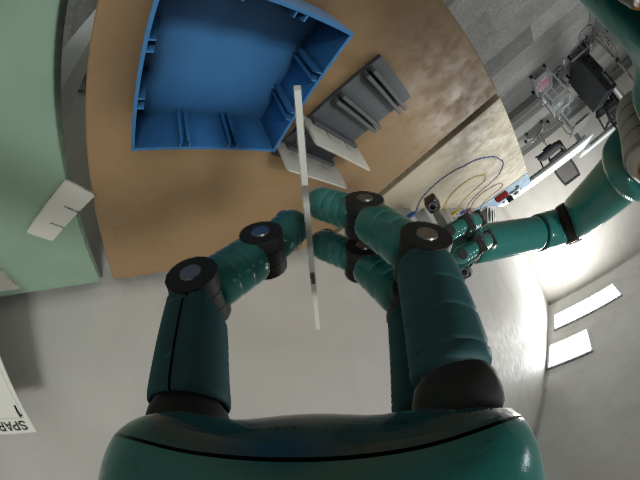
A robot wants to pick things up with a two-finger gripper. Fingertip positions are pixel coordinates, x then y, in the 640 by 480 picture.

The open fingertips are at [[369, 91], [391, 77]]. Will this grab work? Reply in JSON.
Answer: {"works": true}

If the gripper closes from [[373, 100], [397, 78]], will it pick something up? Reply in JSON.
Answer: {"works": true}

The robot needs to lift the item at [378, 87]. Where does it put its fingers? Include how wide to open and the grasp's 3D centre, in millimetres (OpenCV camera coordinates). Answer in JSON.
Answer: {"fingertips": [[374, 98], [396, 81]], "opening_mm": 36, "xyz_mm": [79, -182, 275]}

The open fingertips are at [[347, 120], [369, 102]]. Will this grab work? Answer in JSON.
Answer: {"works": true}

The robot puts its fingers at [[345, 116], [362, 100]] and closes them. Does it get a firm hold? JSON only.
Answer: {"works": true}

